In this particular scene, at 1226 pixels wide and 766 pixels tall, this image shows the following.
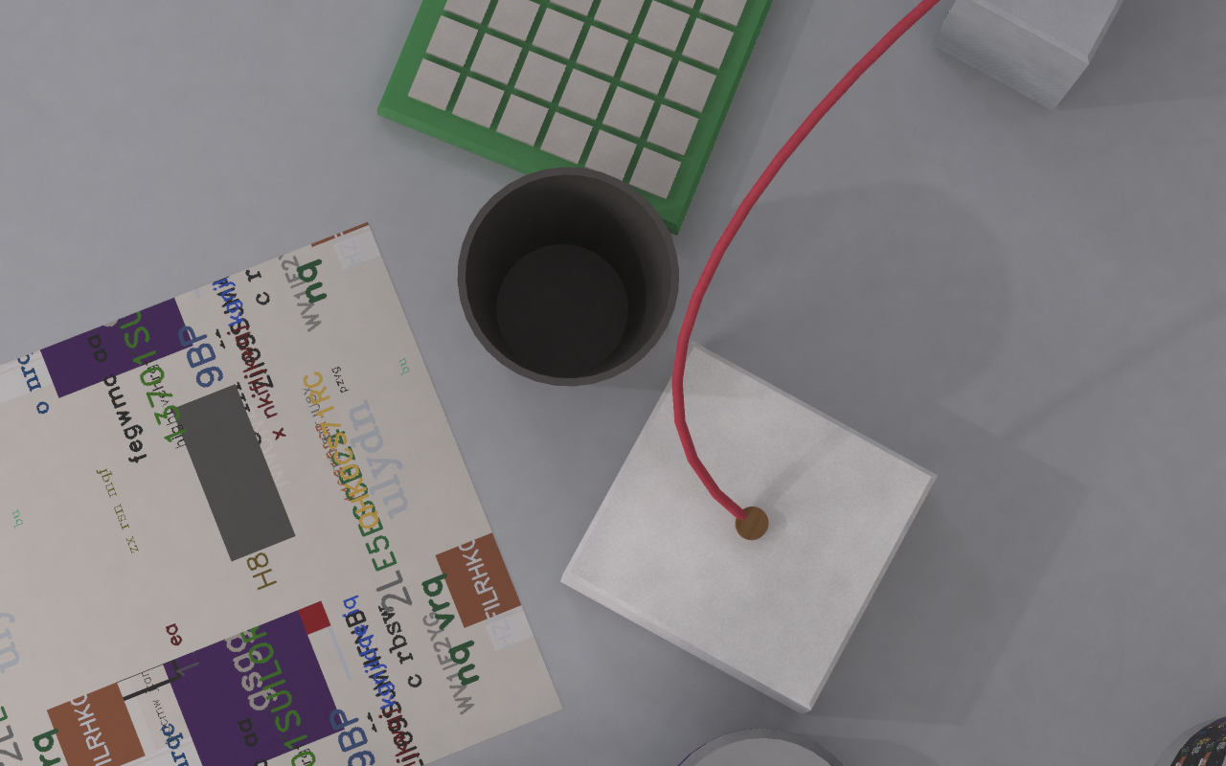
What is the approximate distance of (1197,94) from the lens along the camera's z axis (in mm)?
1608

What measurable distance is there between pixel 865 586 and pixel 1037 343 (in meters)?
0.134

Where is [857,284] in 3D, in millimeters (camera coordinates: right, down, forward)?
(98, -39, 1593)

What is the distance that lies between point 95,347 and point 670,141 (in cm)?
24.4

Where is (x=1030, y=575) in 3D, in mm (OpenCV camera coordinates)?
(167, 77, 1581)

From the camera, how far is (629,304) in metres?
1.581

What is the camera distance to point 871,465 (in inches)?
60.60

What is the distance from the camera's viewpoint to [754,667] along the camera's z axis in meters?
1.528

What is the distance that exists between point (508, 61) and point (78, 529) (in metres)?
0.252

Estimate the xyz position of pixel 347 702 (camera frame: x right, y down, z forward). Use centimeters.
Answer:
(-10.5, 12.6, 156.4)

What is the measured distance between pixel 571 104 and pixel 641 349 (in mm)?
134

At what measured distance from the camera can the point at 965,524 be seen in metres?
1.583

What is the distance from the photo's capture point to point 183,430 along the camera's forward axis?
1.575m

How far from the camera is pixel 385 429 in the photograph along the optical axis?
5.177 ft

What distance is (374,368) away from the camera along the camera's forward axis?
1581 millimetres

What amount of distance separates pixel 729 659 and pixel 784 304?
0.154 m

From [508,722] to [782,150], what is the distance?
27.7 centimetres

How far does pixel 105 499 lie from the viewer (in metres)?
1.570
